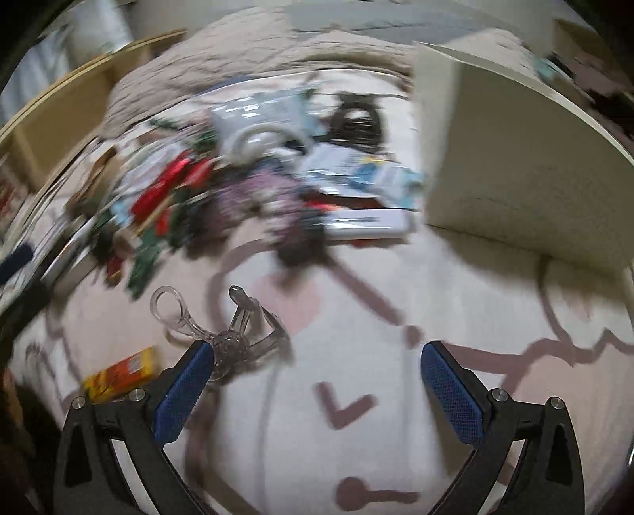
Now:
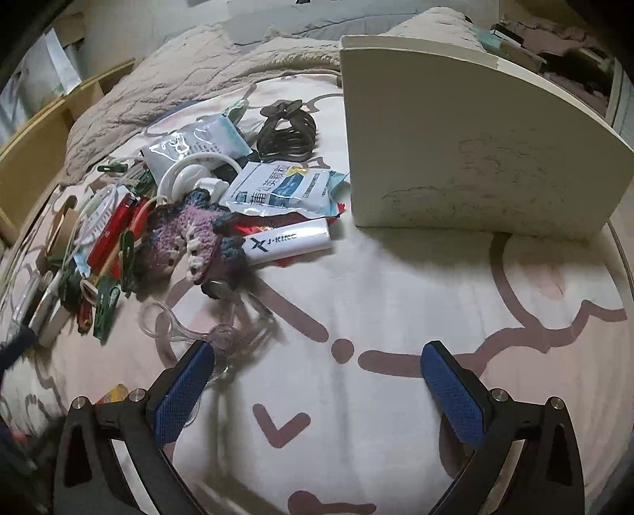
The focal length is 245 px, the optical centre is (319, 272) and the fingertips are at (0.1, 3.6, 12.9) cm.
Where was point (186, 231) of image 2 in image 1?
[259, 194]
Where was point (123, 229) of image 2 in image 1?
[177, 184]
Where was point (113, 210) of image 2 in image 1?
[165, 165]
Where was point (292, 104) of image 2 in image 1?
[363, 96]
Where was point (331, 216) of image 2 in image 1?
[407, 208]
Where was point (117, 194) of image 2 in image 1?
[171, 149]
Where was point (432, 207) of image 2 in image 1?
[497, 219]
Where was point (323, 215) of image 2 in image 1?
[398, 206]
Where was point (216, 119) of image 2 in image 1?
[288, 95]
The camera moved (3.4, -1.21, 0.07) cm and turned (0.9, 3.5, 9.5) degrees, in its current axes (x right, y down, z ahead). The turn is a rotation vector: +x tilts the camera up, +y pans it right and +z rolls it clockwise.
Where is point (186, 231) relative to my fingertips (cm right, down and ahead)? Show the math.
Same point in image 1: (259, 194)
Lens distortion: too large to triangulate
Estimated depth ≈ 15.4 cm
Right of the camera ≈ -9.5 cm
Down from the camera ≈ -2.9 cm
From the fingertips = (right, down, depth) - fingertips = (-9.5, -2.9, 15.4) - (0.1, 3.6, 12.9) = (-9.6, -6.5, 2.5) cm
Would the fingertips close on that exact spot? no
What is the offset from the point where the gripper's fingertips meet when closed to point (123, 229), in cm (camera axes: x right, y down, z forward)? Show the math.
Same point in image 1: (177, 184)
Lens distortion: too large to triangulate
Estimated depth ≈ 17.0 cm
Right of the camera ≈ -18.1 cm
Down from the camera ≈ -4.0 cm
From the fingertips = (right, down, depth) - fingertips = (-18.1, -4.0, 17.0) - (0.1, 3.6, 12.9) = (-18.2, -7.6, 4.1) cm
Would the fingertips close on that exact spot? no
